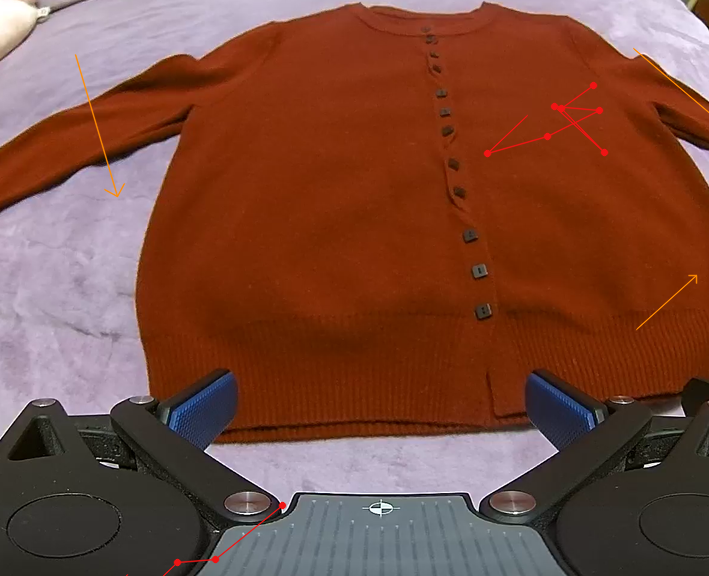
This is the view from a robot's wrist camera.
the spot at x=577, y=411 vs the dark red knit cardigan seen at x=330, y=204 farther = The dark red knit cardigan seen at x=330, y=204.
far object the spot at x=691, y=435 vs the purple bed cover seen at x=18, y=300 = The purple bed cover seen at x=18, y=300.
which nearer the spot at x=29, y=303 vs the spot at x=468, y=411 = The spot at x=468, y=411.
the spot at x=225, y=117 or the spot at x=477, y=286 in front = The spot at x=477, y=286.
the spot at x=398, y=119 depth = 15.0 inches.
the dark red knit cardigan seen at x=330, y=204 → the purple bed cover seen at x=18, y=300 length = 11.3 inches.
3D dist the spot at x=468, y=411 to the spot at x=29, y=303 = 14.0 inches.
